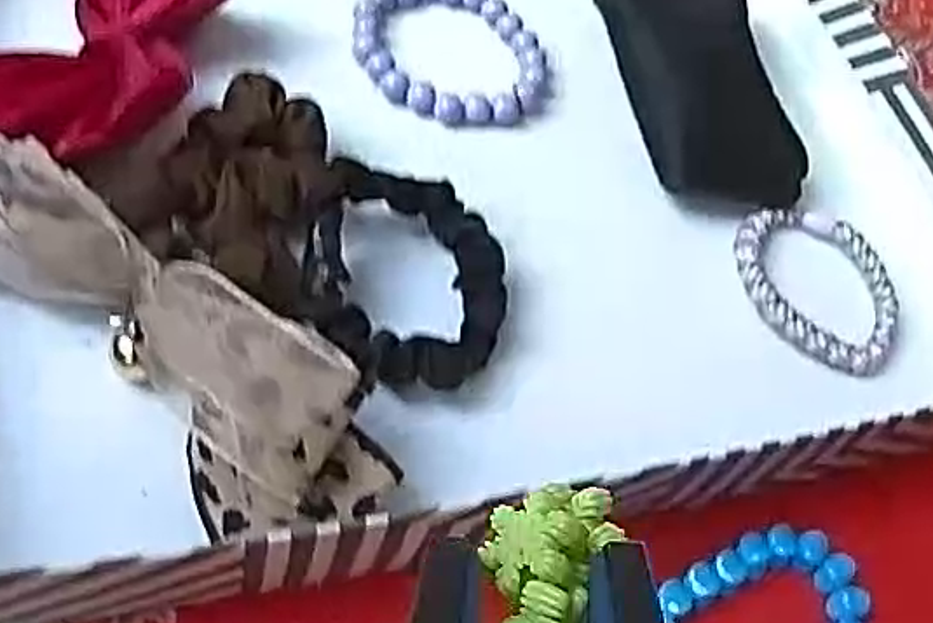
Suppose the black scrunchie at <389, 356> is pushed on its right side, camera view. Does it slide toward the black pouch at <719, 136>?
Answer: No
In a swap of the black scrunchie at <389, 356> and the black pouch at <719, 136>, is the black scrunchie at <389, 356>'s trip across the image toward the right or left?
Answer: Right
